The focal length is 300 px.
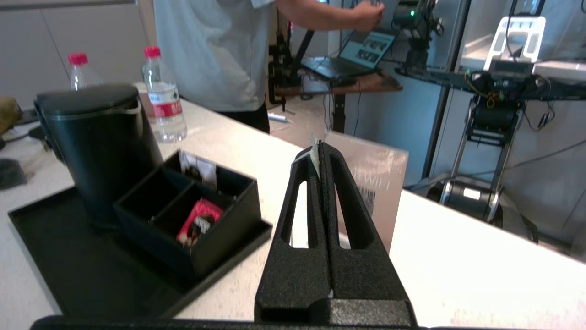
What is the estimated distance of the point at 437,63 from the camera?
132.5cm

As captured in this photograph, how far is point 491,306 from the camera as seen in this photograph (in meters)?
0.321

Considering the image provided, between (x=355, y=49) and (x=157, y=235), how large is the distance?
131.1 centimetres

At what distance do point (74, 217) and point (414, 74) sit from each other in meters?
1.155

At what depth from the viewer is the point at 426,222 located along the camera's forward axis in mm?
434

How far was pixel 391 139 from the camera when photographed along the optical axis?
1611mm

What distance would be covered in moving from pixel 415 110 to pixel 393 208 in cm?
125.7

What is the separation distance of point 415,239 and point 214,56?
30.96 inches

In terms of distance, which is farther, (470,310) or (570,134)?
(570,134)

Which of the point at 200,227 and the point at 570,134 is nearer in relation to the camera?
the point at 200,227

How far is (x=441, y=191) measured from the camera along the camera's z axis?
49.57 inches

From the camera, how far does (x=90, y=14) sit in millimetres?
1734

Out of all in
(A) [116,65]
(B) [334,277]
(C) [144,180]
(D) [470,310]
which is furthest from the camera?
(A) [116,65]

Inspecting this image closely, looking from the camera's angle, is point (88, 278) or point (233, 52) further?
point (233, 52)

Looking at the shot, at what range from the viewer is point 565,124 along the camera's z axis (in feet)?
3.584

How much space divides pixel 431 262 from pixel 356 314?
0.363m

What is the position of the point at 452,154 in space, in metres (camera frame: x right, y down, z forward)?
(0.776, -0.054, 1.448)

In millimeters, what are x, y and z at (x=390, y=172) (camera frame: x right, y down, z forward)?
(104, 7, 323)

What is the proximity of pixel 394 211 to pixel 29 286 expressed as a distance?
46.3 centimetres

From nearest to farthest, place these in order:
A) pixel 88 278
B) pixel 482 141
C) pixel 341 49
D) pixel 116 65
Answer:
pixel 88 278, pixel 482 141, pixel 341 49, pixel 116 65

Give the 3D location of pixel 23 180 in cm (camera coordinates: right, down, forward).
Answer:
(-53.2, 3.0, 57.4)

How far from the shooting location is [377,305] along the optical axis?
2.54 inches

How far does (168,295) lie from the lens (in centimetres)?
35.0
